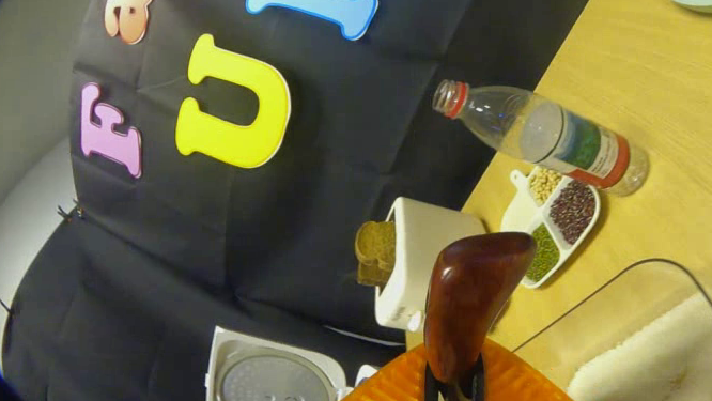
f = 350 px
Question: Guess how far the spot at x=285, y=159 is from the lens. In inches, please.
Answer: About 33.1in

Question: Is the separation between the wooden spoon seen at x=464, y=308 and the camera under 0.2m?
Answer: Yep

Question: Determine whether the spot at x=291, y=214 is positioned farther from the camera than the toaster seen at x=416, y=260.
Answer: Yep

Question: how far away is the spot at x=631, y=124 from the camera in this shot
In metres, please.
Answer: About 0.290m

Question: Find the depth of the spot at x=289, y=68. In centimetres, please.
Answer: About 72.2cm

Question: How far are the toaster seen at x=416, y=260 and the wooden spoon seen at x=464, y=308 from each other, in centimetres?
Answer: About 35.5cm

